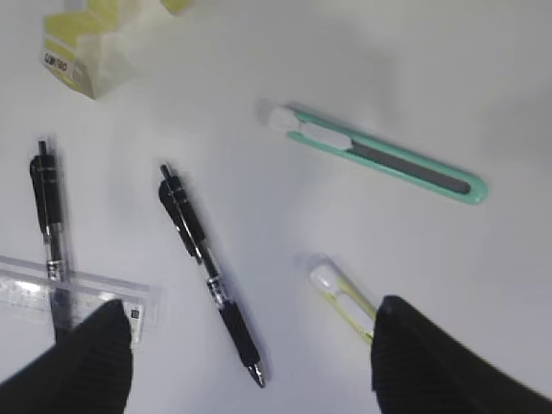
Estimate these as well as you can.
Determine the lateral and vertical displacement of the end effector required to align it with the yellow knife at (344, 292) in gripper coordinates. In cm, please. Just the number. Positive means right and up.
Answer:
+5.7, -8.2
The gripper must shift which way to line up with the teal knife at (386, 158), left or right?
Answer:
right
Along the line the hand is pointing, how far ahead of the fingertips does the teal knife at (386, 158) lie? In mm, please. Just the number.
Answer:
154
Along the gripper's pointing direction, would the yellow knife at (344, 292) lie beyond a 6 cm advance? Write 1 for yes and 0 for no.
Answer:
1
